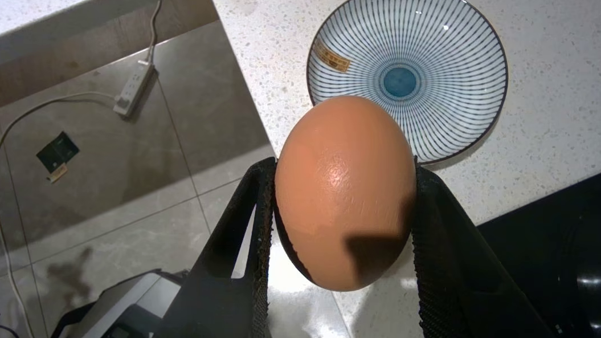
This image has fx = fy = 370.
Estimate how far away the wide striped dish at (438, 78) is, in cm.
34.0
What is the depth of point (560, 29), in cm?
36.4
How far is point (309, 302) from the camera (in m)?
1.135
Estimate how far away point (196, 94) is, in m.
1.338
